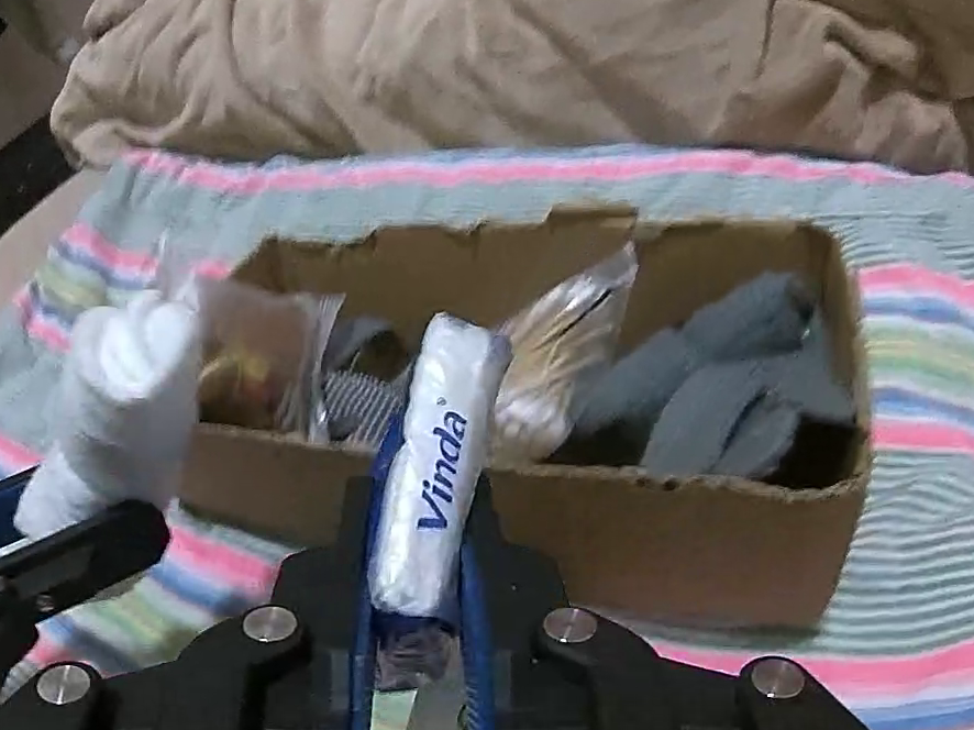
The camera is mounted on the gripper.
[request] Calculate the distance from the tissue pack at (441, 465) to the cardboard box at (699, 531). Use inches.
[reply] 3.1 inches
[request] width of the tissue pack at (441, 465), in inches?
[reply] 0.6 inches
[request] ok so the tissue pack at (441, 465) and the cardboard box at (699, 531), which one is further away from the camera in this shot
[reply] the cardboard box
